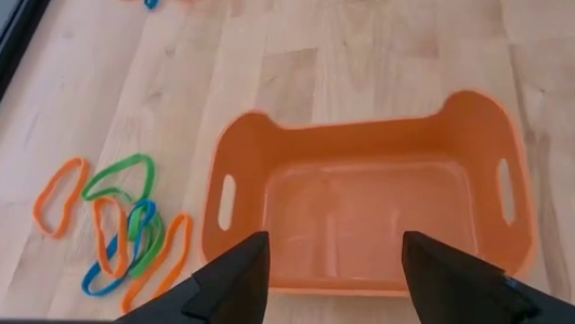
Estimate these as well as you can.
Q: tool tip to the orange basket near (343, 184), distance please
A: approx. 12.6 centimetres
